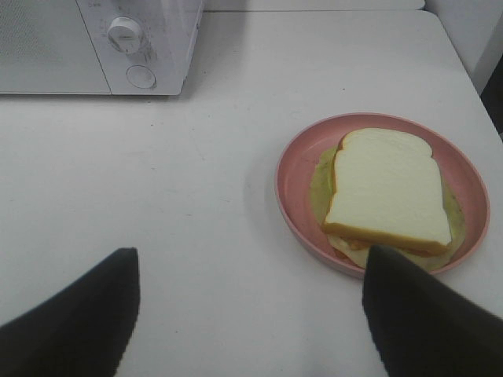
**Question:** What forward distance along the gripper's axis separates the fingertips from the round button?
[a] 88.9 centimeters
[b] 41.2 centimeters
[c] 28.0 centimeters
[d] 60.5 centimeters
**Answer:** b

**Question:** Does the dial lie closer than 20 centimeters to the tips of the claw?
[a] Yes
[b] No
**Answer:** b

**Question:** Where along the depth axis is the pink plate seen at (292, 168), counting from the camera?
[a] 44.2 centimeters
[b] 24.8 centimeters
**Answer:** a

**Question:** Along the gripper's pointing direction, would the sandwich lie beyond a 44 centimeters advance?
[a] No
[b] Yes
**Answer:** a

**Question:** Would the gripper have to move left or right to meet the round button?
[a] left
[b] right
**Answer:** a

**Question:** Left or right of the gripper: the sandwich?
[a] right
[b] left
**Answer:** a

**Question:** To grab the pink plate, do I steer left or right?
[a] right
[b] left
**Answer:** a

